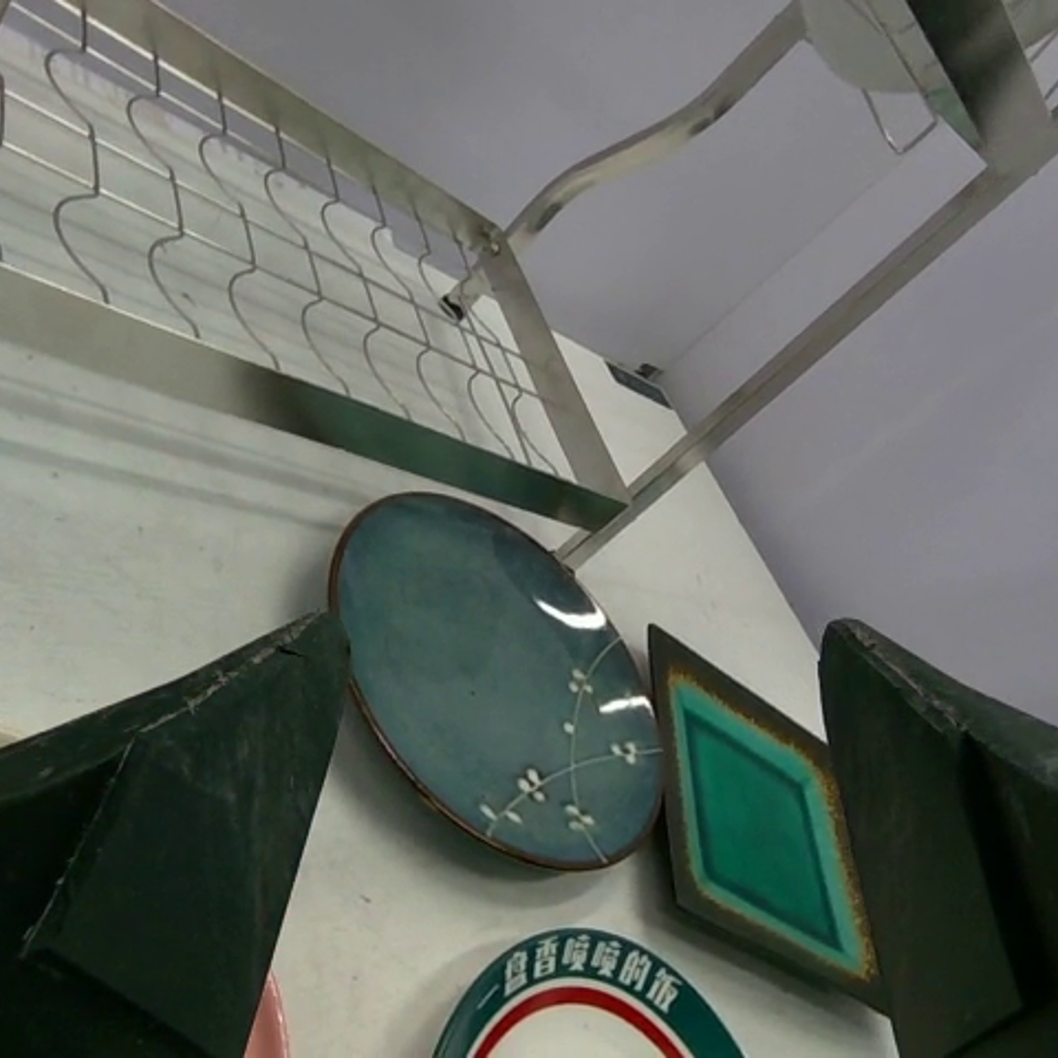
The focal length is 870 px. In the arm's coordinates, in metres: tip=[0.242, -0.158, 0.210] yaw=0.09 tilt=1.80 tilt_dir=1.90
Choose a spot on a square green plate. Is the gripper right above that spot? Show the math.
Square green plate: pixel (761, 849)
Going straight down, the gripper lands at: (55, 1056)
Error right in the picture ≈ 0.311 m
Error up in the picture ≈ 0.227 m
Picture right, in the arm's axes = (cos(yaw), sin(yaw)) = (cos(0.09), sin(0.09)) = (0.996, 0.090)
Picture up, in the arm's axes = (-sin(yaw), cos(yaw)) = (-0.090, 0.996)
Move = error right · picture right + error up · picture up = 0.311 · (0.996, 0.090) + 0.227 · (-0.090, 0.996) = (0.289, 0.254) m
Goal = tip + move = (0.242, -0.158) + (0.289, 0.254) = (0.531, 0.096) m
Length of the move = √(0.289² + 0.254²) = 0.385 m
Lined up (within 0.02 m)? 0.385 ≥ 0.02, so no
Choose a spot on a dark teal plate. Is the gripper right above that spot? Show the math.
Dark teal plate: pixel (497, 682)
Going straight down, the gripper lands at: (55, 1056)
Error right in the picture ≈ 0.105 m
Error up in the picture ≈ 0.216 m
Picture right, in the arm's axes = (cos(yaw), sin(yaw)) = (cos(0.09), sin(0.09)) = (0.996, 0.090)
Picture up, in the arm's axes = (-sin(yaw), cos(yaw)) = (-0.090, 0.996)
Move = error right · picture right + error up · picture up = 0.105 · (0.996, 0.090) + 0.216 · (-0.090, 0.996) = (0.085, 0.225) m
Goal = tip + move = (0.242, -0.158) + (0.085, 0.225) = (0.327, 0.067) m
Length of the move = √(0.085² + 0.225²) = 0.241 m
Lined up (within 0.02 m)? 0.241 ≥ 0.02, so no
